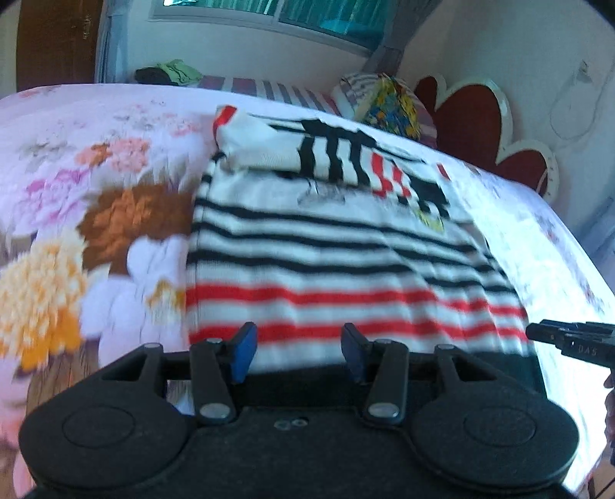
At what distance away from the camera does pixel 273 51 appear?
1.563 meters

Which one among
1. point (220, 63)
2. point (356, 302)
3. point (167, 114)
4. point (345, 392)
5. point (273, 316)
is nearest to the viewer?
point (345, 392)

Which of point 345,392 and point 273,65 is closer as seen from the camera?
point 345,392

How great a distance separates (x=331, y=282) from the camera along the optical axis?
250 mm

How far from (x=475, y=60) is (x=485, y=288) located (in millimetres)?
1949

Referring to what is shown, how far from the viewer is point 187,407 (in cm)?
14.6

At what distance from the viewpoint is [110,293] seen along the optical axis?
0.586 feet

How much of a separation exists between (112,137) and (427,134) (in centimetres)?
156.4

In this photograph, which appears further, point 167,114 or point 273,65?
point 273,65

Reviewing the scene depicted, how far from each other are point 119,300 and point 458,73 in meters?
2.256

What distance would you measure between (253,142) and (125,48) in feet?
6.231

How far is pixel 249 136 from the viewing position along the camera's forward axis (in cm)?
38.3

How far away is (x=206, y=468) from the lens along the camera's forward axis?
0.041 metres

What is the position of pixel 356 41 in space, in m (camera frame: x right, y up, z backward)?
(0.415, 1.640, -1.624)

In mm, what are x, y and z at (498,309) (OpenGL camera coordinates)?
(258, -62, -303)

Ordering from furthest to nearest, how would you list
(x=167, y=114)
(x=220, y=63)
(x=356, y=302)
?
1. (x=220, y=63)
2. (x=167, y=114)
3. (x=356, y=302)

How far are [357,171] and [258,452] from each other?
0.354m

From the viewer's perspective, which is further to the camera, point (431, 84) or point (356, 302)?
point (431, 84)

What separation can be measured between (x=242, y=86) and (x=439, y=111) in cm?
132.5

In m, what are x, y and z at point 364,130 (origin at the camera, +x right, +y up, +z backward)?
(0.149, 0.307, -0.606)

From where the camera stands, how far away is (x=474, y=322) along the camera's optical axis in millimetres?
271

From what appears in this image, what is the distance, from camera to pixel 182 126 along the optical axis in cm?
38.3

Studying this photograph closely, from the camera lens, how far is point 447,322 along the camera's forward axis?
254 millimetres
